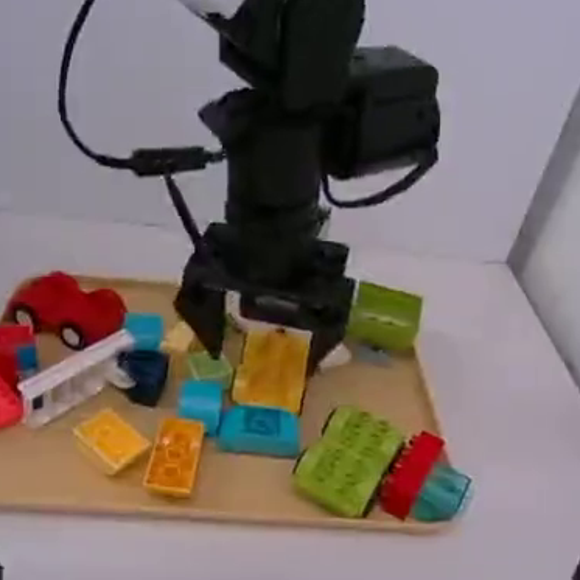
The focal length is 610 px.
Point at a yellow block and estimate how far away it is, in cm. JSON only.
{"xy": [106, 437], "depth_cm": 43.5}
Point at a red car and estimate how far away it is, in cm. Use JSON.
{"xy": [52, 302], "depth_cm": 53.0}
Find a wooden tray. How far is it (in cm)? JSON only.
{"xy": [13, 468], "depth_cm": 42.7}
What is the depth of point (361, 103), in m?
0.341
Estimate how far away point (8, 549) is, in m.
0.385
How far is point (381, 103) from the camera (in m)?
0.349
